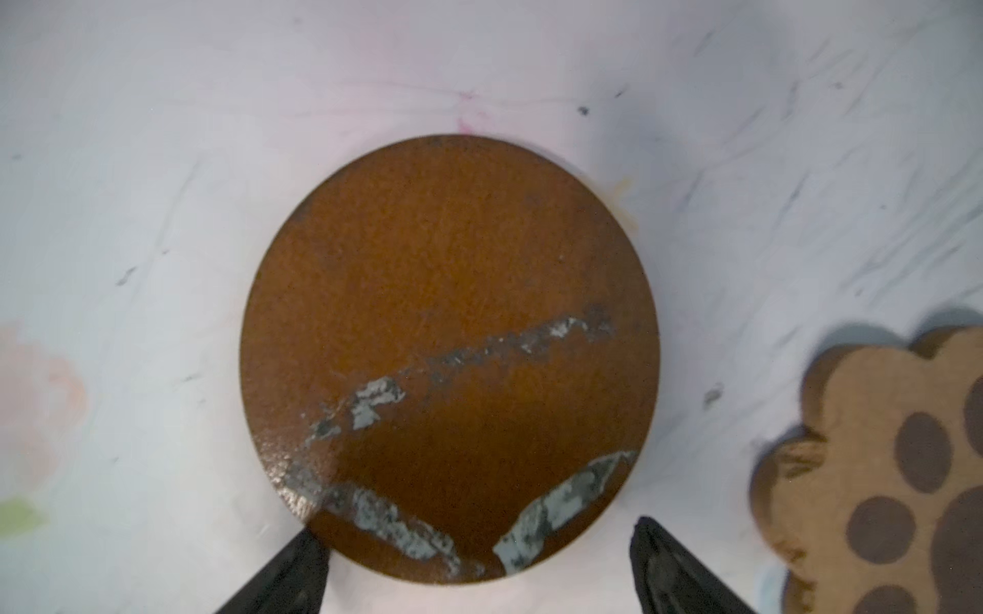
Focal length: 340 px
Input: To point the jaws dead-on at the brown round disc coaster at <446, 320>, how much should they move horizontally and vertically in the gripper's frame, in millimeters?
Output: 9 mm left / 47 mm up
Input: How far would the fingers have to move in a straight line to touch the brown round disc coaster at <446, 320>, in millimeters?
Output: 53 mm
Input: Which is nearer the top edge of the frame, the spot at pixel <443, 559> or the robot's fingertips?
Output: the robot's fingertips
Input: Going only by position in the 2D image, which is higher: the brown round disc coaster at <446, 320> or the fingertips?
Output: the brown round disc coaster at <446, 320>
